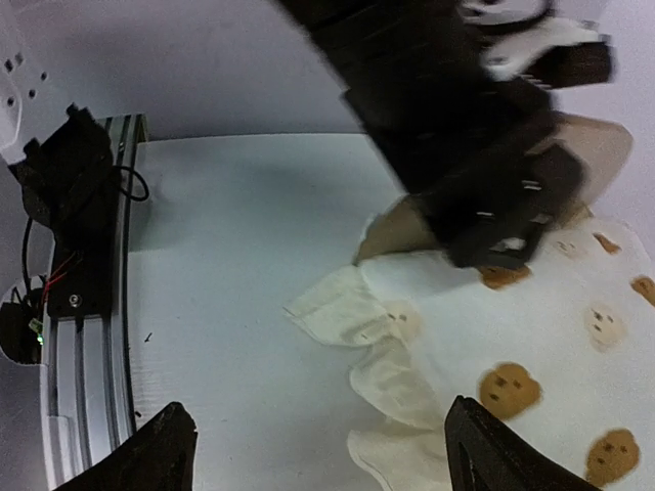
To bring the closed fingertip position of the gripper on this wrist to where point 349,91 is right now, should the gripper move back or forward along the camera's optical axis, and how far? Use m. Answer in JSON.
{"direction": "forward", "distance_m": 0.027}

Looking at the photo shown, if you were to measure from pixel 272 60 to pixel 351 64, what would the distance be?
37.5 cm

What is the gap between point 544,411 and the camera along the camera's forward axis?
0.147 m

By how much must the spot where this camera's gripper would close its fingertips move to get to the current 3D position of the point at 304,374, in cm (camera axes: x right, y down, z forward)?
(-1.6, 7.2, 22.8)

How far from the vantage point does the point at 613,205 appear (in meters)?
0.476

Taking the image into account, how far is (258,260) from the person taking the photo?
0.383m

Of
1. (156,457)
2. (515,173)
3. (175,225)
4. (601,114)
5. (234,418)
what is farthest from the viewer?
(601,114)

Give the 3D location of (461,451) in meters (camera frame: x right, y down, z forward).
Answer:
(0.042, 0.061, 0.087)

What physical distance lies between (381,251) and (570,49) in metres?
0.174

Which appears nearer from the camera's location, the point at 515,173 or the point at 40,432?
the point at 515,173

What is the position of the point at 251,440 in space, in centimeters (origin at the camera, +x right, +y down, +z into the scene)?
(-6.2, 17.2, 27.7)

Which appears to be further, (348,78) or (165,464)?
(348,78)

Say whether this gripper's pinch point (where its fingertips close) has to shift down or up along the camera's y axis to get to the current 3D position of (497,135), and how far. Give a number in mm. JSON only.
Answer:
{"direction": "up", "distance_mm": 89}

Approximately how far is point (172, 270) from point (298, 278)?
138 mm

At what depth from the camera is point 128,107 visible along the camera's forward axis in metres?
0.411

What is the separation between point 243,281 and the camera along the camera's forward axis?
366 millimetres

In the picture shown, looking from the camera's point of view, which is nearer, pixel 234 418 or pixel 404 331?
pixel 404 331

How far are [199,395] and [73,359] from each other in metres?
0.130

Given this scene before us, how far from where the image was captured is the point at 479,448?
7.6cm

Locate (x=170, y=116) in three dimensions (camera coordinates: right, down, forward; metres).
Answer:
(-0.214, -0.186, 0.447)

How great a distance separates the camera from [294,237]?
40.9 cm

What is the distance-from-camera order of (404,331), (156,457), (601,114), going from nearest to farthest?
(156,457) < (404,331) < (601,114)

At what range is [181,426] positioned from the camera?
0.296ft

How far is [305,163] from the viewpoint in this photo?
1.591 feet

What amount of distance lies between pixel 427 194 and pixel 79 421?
33.1 centimetres

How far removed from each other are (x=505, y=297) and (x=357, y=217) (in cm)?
26.3

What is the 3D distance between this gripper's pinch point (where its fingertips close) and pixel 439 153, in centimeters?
9.5
